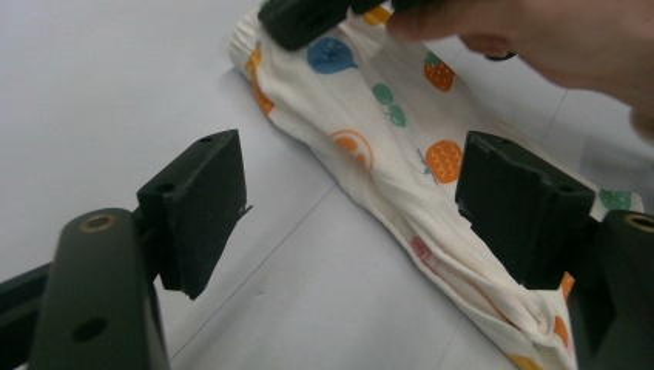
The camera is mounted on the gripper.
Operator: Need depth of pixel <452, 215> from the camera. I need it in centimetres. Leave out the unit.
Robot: 17.7
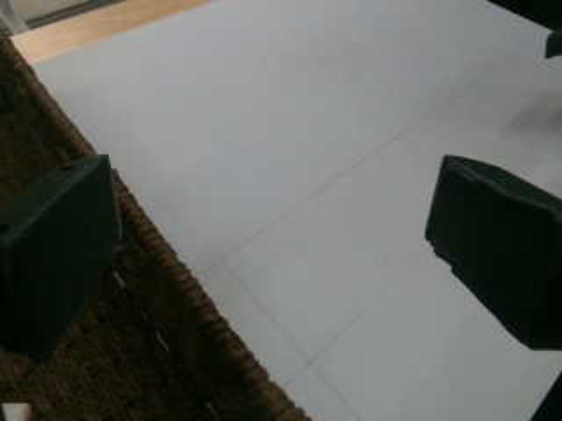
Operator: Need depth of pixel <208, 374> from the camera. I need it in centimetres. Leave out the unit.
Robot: 16.2
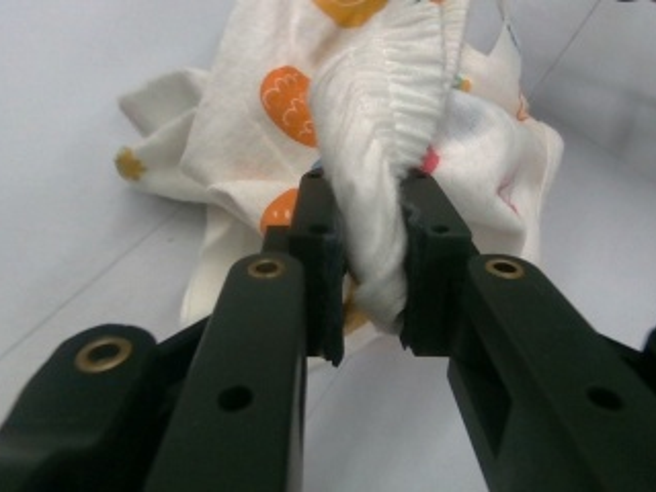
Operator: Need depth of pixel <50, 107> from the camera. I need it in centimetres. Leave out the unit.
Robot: 19.5
